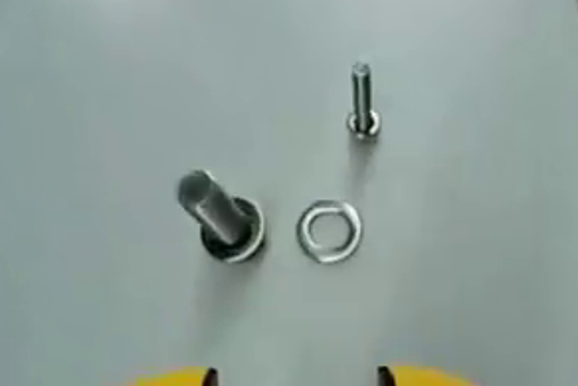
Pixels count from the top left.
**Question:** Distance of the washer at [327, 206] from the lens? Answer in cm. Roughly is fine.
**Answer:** Roughly 24cm

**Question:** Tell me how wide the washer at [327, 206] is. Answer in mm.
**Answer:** Roughly 35mm

